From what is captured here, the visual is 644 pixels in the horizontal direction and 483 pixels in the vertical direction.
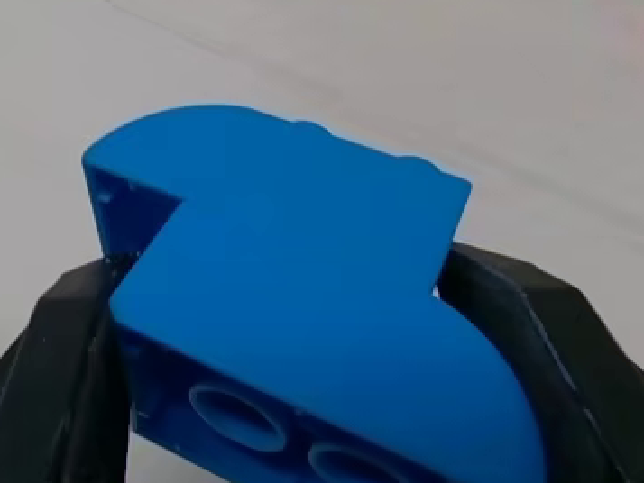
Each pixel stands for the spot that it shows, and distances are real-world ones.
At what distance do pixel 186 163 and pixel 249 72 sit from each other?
0.139 meters

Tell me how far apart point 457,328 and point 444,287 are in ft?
0.062

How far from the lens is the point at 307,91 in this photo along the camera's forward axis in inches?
8.90

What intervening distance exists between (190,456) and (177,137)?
0.042 meters

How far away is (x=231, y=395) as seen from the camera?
7.3 cm

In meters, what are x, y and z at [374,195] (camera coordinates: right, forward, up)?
(0.006, 0.091, 0.006)

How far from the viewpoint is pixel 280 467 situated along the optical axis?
81 millimetres

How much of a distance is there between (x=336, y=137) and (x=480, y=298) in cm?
2.9

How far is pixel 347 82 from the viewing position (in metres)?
0.234

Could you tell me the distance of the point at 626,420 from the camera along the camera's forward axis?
0.221 ft

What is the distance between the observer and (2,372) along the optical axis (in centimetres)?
6.7

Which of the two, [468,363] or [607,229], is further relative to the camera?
[607,229]

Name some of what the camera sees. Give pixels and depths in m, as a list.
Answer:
- blue block (280, 227): 0.084 m

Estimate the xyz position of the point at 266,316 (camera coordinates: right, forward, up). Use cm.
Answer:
(-0.6, 7.5, -0.8)

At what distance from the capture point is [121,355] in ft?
0.256

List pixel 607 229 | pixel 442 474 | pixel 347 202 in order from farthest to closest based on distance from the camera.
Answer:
pixel 607 229 → pixel 347 202 → pixel 442 474

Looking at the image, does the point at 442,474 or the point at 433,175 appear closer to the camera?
the point at 442,474

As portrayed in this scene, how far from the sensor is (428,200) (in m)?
0.091
